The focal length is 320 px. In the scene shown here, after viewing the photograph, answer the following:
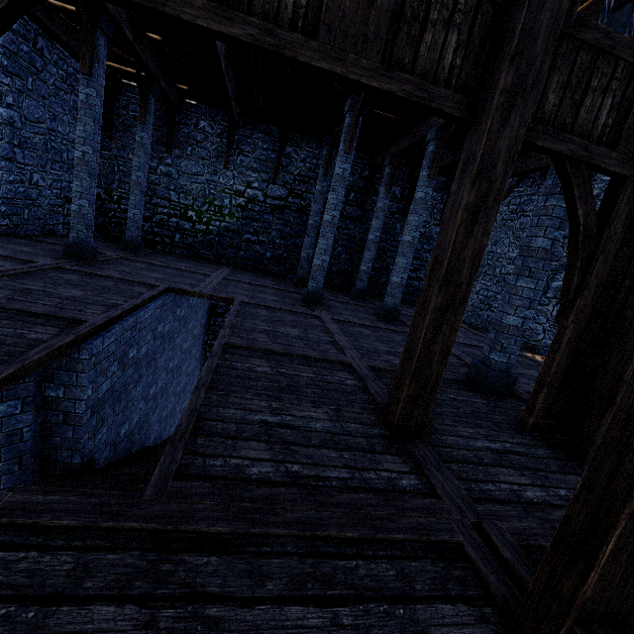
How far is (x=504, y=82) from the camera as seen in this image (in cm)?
250

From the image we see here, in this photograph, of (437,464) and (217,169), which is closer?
(437,464)

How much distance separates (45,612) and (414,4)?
4339 mm

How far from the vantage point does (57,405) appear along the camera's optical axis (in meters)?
4.00

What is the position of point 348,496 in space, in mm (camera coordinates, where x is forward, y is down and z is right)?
(2227, 1263, 219)

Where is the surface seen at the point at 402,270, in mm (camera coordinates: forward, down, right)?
(9375, -1362, 2534)

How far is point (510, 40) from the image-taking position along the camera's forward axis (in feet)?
8.17

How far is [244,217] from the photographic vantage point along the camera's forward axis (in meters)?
13.8

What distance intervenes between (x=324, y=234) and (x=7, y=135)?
879 cm

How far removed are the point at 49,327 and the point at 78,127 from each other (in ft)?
20.0

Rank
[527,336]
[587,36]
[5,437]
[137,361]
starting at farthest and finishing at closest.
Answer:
1. [527,336]
2. [137,361]
3. [5,437]
4. [587,36]

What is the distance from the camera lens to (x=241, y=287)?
9305 mm

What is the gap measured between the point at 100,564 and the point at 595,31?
5228 millimetres

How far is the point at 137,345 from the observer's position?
18.4ft

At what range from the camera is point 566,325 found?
353 cm

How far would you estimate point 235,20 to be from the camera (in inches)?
92.7

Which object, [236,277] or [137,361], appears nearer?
[137,361]

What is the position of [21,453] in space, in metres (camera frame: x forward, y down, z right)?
(3.68, 1.58, -3.43)

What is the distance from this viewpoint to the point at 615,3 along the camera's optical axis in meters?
4.23

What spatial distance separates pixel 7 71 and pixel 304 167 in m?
9.25

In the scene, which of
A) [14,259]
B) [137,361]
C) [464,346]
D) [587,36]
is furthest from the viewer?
[464,346]

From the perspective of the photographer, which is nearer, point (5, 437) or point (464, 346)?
point (5, 437)

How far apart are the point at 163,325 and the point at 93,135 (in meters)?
4.78
